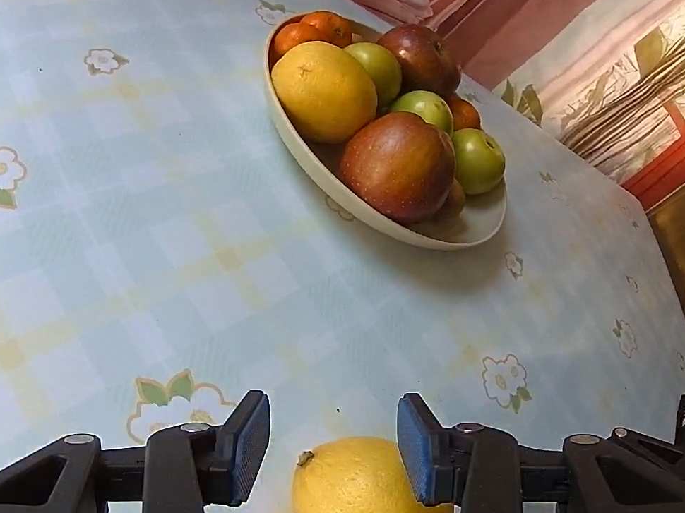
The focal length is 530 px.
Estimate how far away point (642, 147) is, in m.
0.69
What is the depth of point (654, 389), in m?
0.42
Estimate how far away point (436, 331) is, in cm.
28.9
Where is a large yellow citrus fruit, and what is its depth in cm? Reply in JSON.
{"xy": [325, 89], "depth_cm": 25.5}
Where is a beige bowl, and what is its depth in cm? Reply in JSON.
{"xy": [481, 217], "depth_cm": 34.6}
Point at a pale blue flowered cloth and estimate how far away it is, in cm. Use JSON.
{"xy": [50, 217], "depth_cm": 19.3}
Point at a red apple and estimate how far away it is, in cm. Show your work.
Pixel: (399, 163)
Edges: (353, 135), (448, 194)
Apparent size = √((448 - 353)² + (194 - 135)²) = 112 px
Actual size ≈ 5.8 cm
Depth = focal length × actual size / apparent size = 530 × 5.8 / 112 = 27.4 cm
